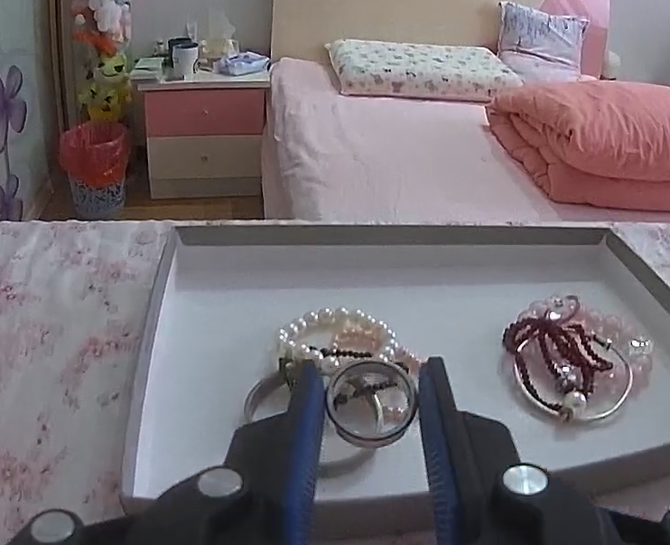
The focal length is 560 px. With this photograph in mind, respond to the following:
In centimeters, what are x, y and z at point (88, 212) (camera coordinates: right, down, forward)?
(-89.9, -20.6, 186.8)

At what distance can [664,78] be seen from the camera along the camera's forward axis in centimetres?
240.4

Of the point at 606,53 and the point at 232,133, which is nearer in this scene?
the point at 232,133

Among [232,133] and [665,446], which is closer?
[665,446]

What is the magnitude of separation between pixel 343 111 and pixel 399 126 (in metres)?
0.192

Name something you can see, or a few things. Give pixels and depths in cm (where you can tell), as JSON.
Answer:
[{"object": "nightstand", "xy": [203, 130], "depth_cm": 189.3}, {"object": "white pearl bracelet", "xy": [330, 326]}, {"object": "red bin", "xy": [95, 171], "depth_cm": 177.6}, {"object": "pink bed", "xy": [402, 148], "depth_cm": 139.9}]

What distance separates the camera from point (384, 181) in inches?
48.61

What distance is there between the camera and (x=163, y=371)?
0.288m

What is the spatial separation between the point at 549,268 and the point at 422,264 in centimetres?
10.0

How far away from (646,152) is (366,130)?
2.440 ft

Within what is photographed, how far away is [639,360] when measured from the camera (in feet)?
0.992

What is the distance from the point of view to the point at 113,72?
1.834 metres

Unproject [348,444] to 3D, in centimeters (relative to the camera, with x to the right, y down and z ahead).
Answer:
(0.6, 8.2, 25.6)

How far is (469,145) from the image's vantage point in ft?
4.818

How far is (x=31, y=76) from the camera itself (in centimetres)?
168.9

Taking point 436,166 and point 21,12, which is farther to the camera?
point 21,12

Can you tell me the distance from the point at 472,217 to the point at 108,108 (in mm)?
1472

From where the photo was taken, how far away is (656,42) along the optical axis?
228.7cm
